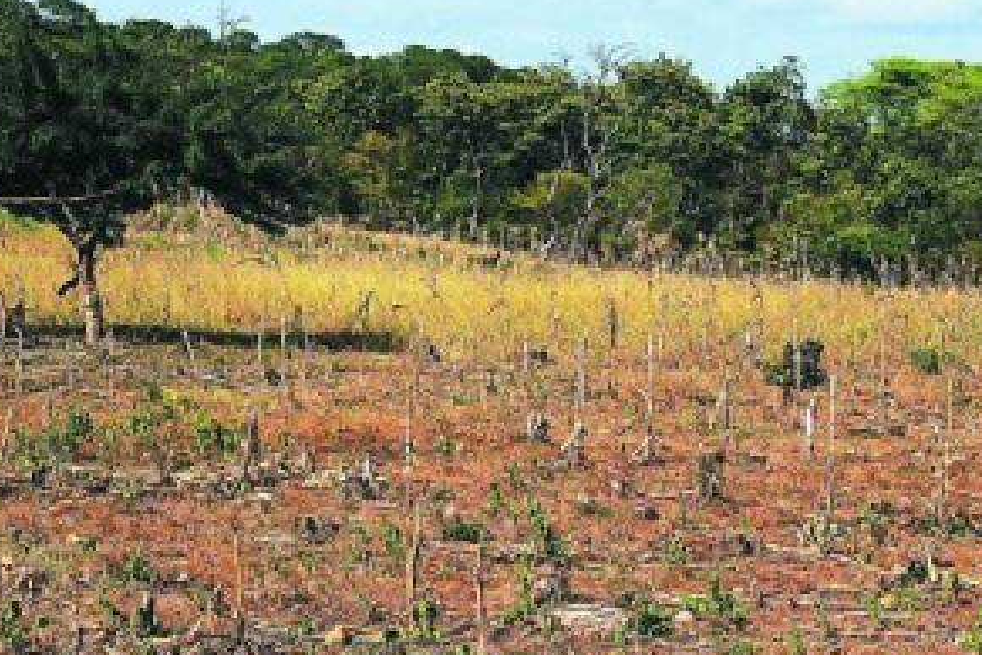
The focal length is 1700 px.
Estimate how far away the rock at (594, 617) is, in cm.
946.9
